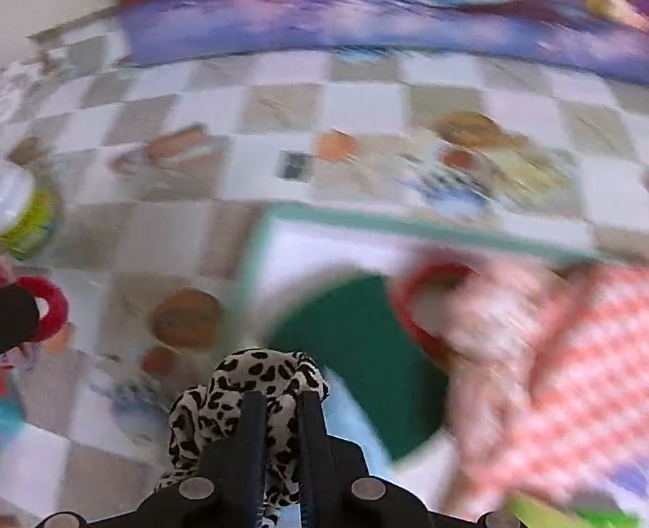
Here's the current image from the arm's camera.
Looking through the camera, point 307,401 is about 11cm away.
Looking through the camera, point 88,479 is about 22cm away.
Looking through the camera, point 209,0 is about 34cm away.
Looking through the camera, point 235,322 is about 24cm away.
Looking through the camera, point 457,133 is about 31cm away.
